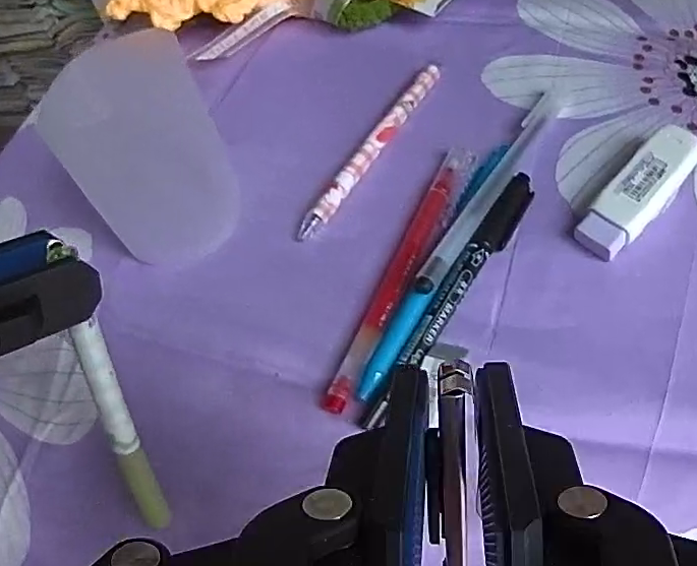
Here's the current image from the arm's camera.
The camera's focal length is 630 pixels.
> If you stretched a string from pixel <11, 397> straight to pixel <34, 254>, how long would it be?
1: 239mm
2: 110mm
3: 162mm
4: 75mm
3: 162mm
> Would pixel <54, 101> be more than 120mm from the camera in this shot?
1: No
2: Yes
2: Yes
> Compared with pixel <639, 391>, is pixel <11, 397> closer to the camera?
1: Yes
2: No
2: No
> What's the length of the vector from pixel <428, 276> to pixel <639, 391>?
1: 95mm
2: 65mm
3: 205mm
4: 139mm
1: 95mm
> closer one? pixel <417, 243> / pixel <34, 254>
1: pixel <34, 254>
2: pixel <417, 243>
1: pixel <34, 254>
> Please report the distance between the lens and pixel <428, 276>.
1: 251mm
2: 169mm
1: 251mm
